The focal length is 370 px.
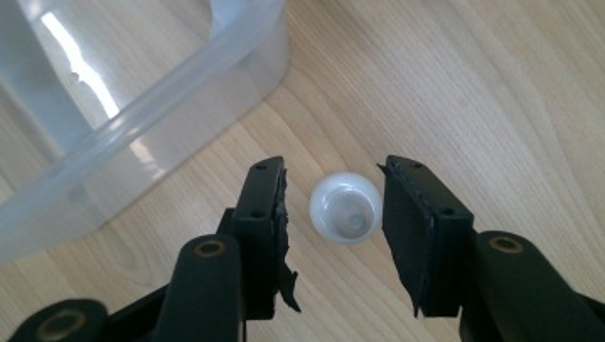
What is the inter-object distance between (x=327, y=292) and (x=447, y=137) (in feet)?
0.356

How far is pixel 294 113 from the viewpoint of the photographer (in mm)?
202

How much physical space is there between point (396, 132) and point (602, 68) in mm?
119

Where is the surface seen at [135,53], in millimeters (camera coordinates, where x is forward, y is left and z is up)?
(203, 93, 66)

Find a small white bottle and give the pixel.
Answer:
(346, 208)

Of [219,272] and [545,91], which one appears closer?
[219,272]

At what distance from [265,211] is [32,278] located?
201 mm

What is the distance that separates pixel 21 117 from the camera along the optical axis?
20.5cm

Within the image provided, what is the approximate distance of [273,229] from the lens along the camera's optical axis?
0.077m

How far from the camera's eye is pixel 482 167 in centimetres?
20.2

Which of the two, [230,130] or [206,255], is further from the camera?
[230,130]

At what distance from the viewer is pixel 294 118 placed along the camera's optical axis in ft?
0.664

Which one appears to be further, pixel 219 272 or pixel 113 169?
pixel 113 169

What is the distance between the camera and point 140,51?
202 mm

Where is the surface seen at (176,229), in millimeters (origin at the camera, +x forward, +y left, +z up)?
(205, 70, -33)

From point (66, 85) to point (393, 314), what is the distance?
224 mm

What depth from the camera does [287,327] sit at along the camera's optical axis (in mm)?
205

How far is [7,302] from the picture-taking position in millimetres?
208
